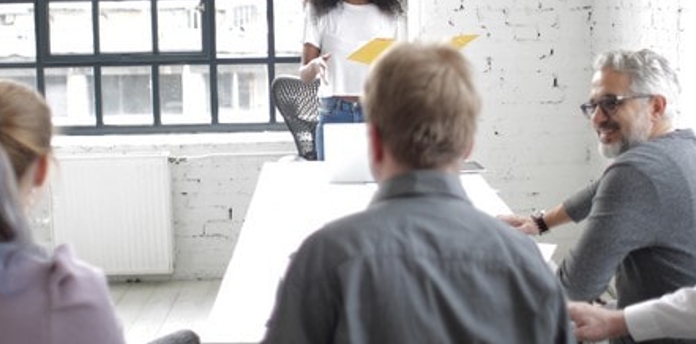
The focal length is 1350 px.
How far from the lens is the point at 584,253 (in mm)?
2980

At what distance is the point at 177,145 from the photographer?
21.9 ft

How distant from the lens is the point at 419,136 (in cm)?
205

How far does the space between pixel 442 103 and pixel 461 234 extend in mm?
200

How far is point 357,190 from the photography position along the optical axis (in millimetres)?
4278

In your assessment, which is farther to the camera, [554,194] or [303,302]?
[554,194]

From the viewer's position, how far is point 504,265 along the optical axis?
203cm

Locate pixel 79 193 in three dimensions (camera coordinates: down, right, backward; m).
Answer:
(0.10, -1.31, -6.58)

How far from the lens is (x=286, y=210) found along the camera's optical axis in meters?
3.93

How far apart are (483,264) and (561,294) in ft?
0.49

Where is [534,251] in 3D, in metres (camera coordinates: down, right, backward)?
(0.12, 0.29, -2.09)

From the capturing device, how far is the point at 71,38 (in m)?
6.86

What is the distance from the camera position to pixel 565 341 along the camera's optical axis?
2104 millimetres

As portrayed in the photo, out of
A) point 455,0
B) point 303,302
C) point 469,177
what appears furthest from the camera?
point 455,0

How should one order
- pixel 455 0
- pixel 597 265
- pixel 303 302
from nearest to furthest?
pixel 303 302 → pixel 597 265 → pixel 455 0

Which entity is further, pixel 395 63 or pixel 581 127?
pixel 581 127

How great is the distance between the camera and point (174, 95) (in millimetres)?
6919

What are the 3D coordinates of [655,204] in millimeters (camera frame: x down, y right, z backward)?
(71, 674, -2972)

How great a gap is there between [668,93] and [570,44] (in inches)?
131

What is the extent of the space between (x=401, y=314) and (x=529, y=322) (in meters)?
0.21

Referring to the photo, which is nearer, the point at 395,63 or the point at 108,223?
the point at 395,63

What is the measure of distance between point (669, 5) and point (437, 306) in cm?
344

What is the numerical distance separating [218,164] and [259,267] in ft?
11.7
